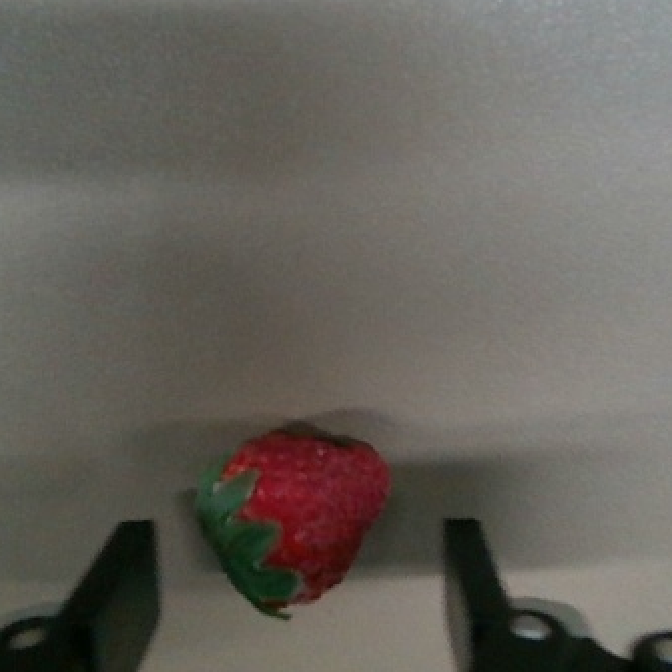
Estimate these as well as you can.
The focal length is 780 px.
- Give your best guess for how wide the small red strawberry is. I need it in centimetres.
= 3.5
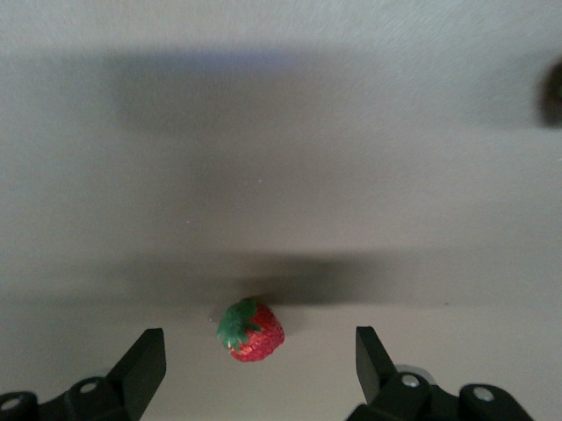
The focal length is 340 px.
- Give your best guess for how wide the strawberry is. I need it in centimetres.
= 3.1
